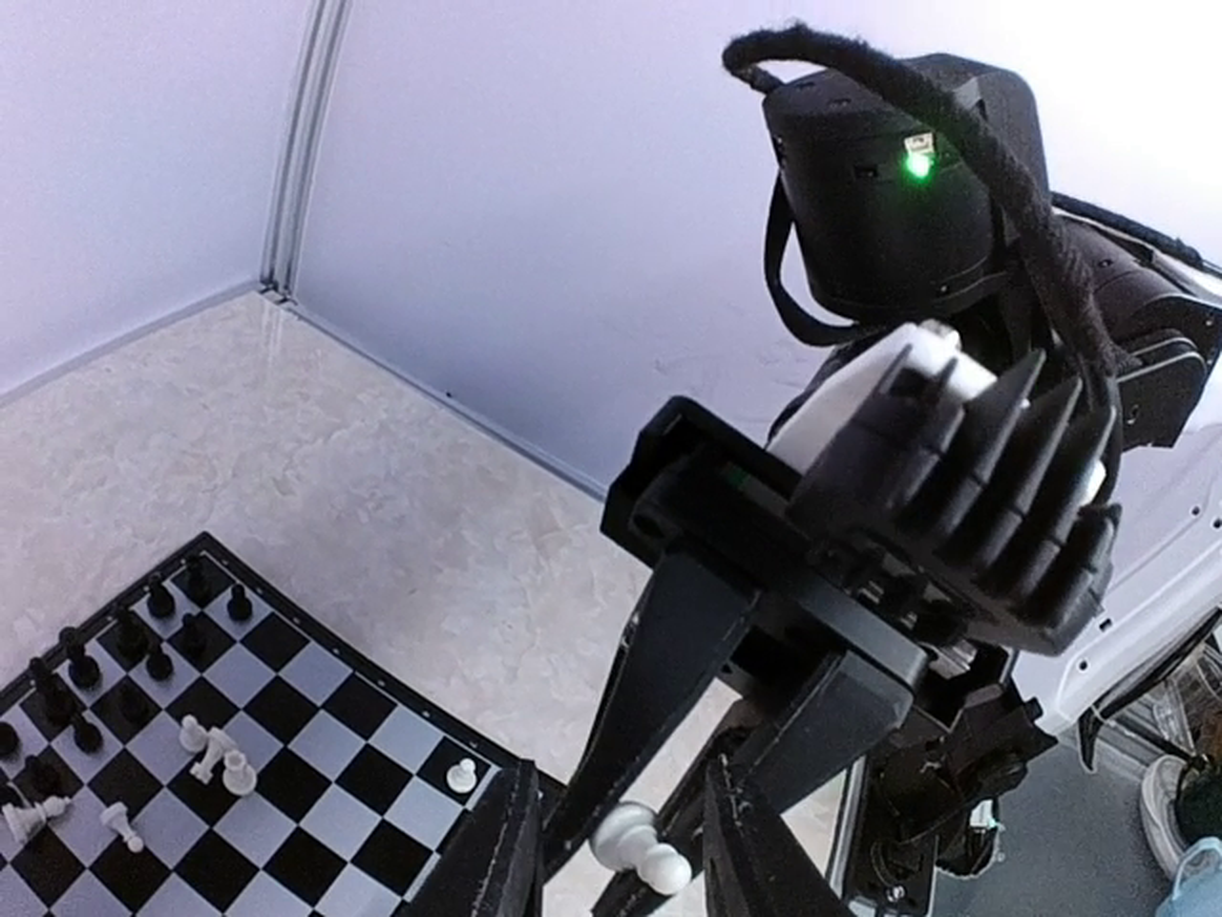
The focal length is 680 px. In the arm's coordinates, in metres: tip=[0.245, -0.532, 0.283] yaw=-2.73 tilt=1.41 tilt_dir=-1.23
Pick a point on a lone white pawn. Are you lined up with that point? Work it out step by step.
Lone white pawn: at (461, 774)
Where the gripper would land if lowered vertically: (621, 793)
Error right in the image: about 0.004 m
Error up in the image: about 0.121 m
Image right, in the arm's axes = (cos(yaw), sin(yaw)) = (cos(-2.73), sin(-2.73)) = (-0.916, -0.400)
Image up, in the arm's axes = (-sin(yaw), cos(yaw)) = (0.400, -0.916)
Move = error right * image right + error up * image up = 0.004 * (-0.916, -0.400) + 0.121 * (0.400, -0.916) = (0.045, -0.112) m
Goal = tip + move = (0.245, -0.532) + (0.045, -0.112) = (0.290, -0.644) m
Distance to move = sqrt(0.045^2 + (-0.112)^2) = 0.121 m
Lined up (within 0.02 m)? 0.121 >= 0.02, so no
